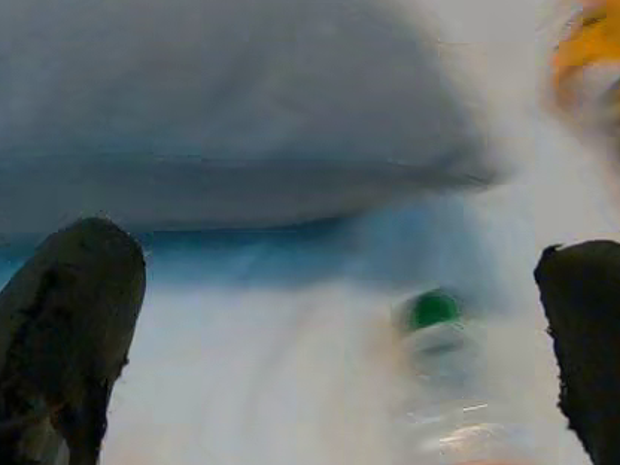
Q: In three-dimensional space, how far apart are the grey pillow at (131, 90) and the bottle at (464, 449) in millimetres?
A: Looks like 203 mm.
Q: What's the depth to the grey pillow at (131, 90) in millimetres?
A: I'd say 256 mm.
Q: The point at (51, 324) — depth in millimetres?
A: 69 mm from the camera.
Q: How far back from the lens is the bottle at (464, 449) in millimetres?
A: The bottle at (464, 449) sits about 248 mm away.
